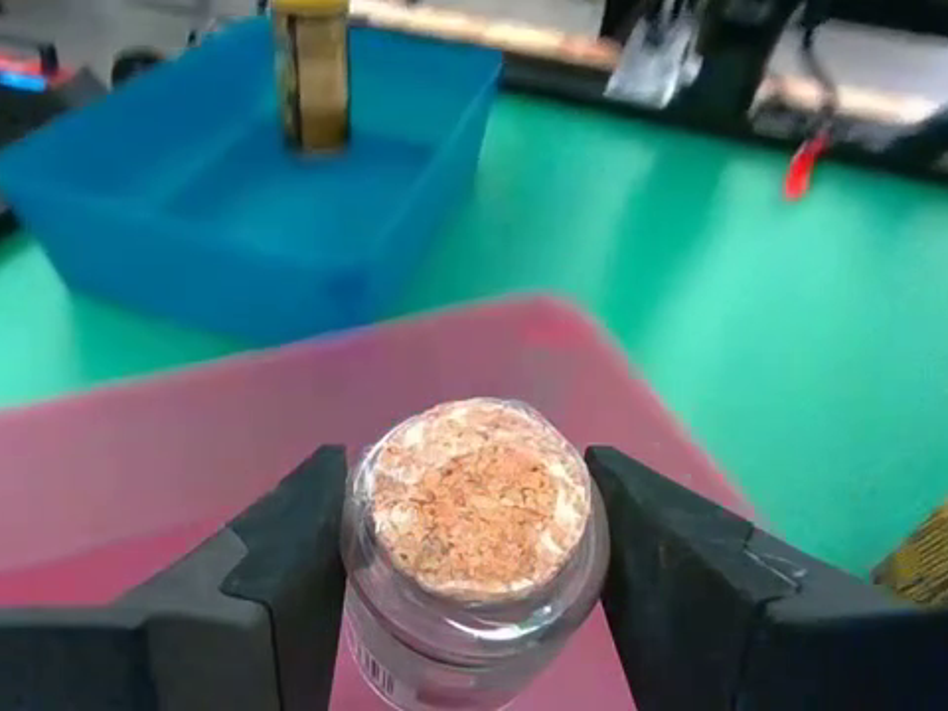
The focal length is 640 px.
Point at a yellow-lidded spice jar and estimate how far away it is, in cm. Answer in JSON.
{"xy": [324, 68], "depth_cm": 40.0}
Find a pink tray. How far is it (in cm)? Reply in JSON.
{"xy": [32, 504], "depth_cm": 21.3}
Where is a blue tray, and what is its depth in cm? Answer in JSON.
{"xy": [194, 204], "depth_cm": 38.9}
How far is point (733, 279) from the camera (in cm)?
37.2
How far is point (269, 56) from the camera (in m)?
0.470
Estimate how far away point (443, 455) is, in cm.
8.7
